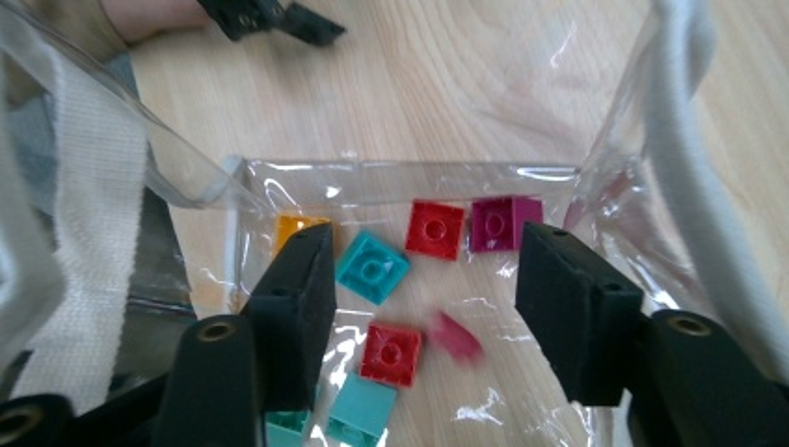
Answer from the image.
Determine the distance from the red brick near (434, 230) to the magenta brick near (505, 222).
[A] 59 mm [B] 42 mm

B

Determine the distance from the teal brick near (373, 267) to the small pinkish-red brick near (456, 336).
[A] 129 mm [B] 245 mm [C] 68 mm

C

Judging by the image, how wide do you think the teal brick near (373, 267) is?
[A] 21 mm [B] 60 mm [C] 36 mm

C

